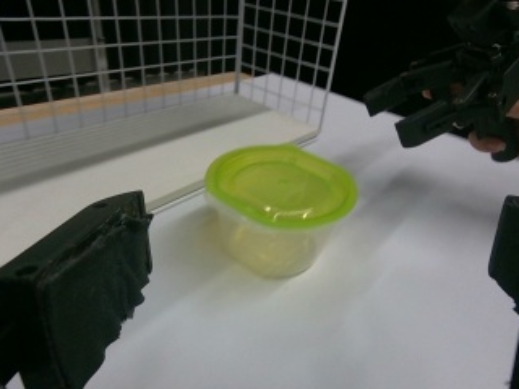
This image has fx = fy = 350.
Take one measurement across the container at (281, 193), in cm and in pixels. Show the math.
Physical size ~ 10.1 cm
Edges: (231, 256), (306, 152)
Apparent size = sqrt((306 - 231)**2 + (256 - 152)**2) = 128 px
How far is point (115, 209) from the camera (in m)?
0.077
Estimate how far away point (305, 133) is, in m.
0.447
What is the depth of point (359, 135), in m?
0.507
